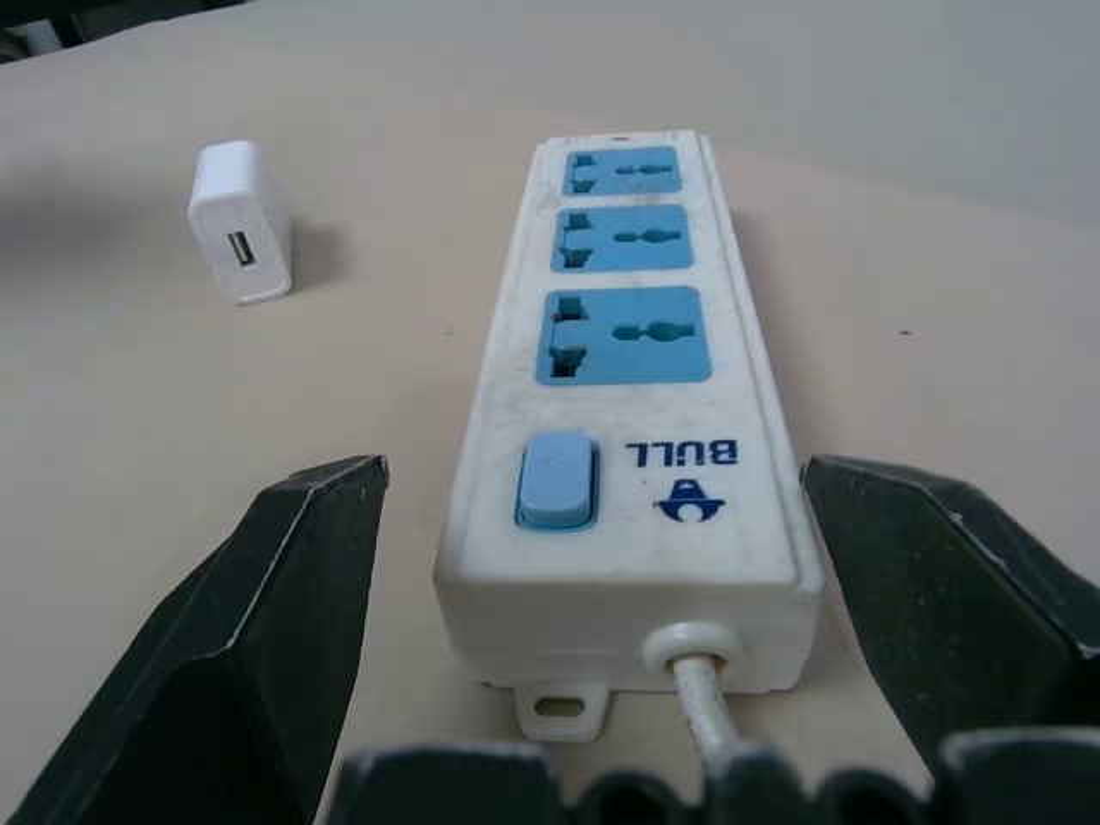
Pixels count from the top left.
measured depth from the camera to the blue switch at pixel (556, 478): 0.11 metres
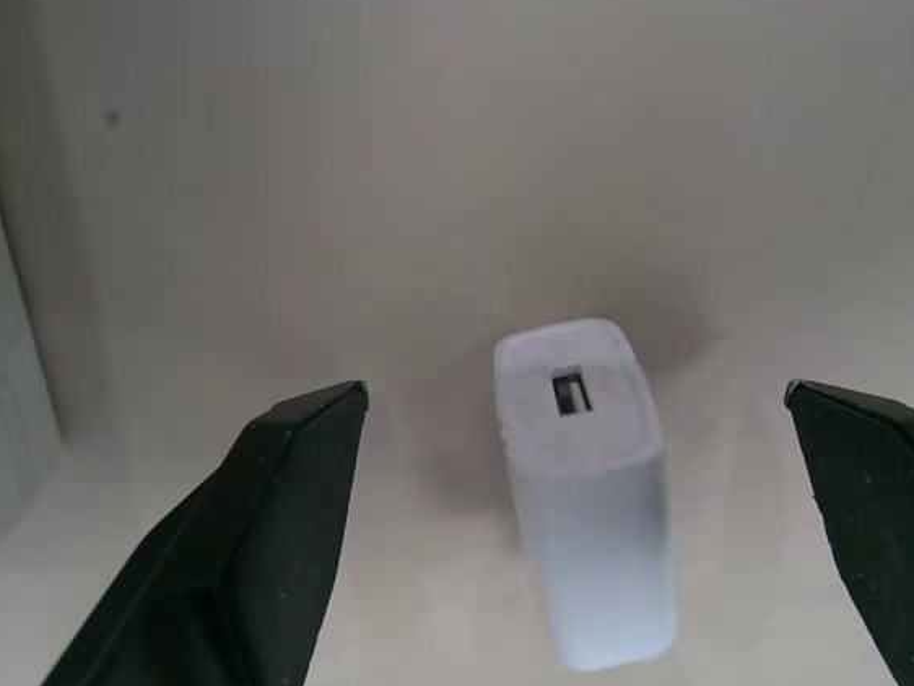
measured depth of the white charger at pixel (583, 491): 0.08 metres
